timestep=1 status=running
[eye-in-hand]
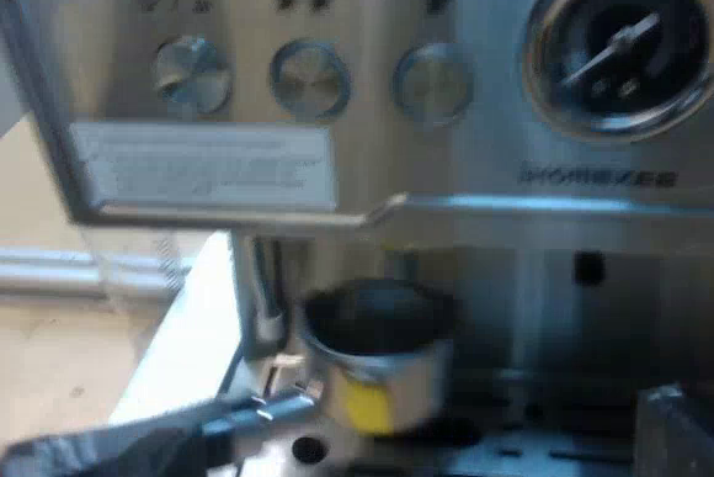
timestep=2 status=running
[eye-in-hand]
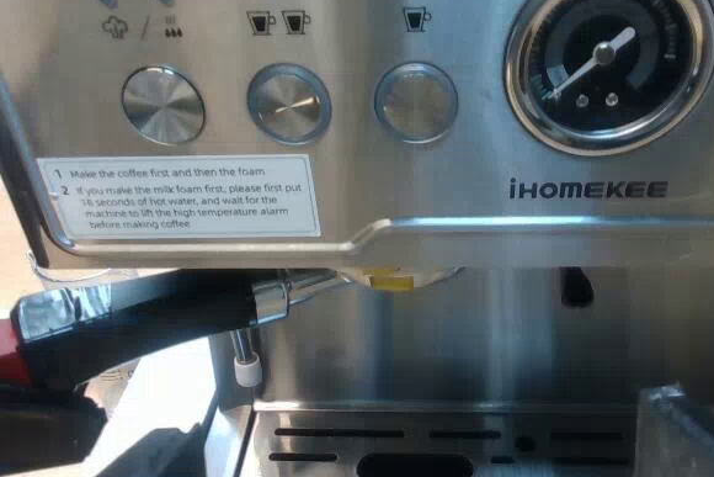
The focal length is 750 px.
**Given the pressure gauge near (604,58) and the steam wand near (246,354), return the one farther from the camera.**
the steam wand

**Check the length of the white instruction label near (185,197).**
70 mm

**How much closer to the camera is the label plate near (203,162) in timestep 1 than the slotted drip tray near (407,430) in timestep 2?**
179 mm

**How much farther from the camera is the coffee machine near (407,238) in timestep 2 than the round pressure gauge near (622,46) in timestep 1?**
30 mm

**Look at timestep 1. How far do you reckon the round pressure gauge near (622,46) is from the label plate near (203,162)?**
112 mm

